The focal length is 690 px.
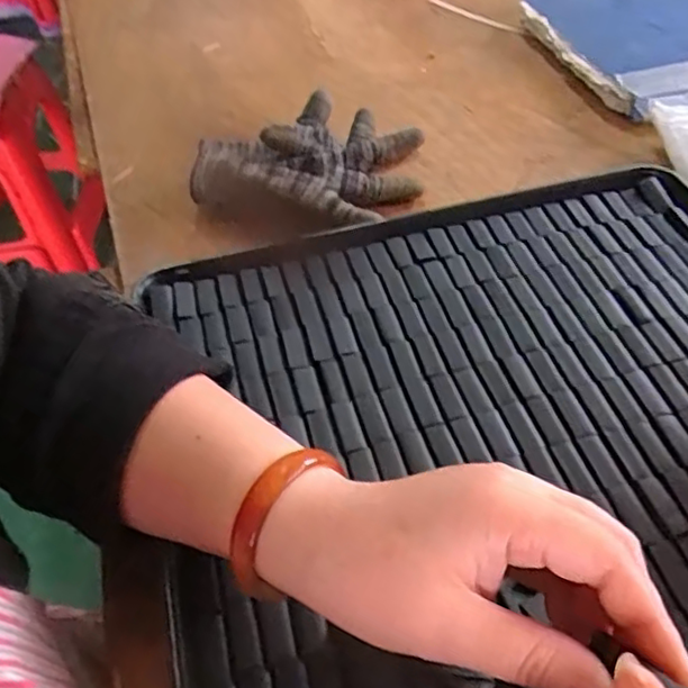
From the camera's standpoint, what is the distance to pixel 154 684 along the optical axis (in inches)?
12.80

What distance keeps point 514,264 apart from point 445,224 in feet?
0.205

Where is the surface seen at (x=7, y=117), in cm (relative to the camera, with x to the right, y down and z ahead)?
(-67.5, -45.4, 139.1)

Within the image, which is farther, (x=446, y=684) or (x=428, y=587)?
(x=446, y=684)

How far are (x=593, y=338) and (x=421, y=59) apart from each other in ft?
1.374

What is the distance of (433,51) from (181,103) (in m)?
0.262

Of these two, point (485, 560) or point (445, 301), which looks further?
point (445, 301)

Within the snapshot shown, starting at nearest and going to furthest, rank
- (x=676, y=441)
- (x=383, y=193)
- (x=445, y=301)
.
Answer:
(x=676, y=441), (x=445, y=301), (x=383, y=193)

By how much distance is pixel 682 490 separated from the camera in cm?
34.9

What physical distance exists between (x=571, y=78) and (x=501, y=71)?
0.225 feet

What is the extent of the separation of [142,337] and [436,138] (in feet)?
1.194

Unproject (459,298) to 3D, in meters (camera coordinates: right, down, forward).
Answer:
(0.075, -0.029, 0.449)

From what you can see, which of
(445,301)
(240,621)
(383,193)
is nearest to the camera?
(240,621)

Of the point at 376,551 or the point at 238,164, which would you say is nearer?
the point at 376,551

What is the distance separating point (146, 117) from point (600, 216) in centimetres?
43.3

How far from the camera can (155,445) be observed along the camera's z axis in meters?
0.296

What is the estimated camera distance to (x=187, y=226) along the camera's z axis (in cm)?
53.7

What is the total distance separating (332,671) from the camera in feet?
0.980

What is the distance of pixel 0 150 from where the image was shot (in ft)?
4.477

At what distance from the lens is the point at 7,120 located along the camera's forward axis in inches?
54.62

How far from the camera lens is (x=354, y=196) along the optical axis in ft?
1.754

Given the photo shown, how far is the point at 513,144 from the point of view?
1.932 feet

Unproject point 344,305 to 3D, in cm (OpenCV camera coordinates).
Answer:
(0.0, -2.5, 44.9)
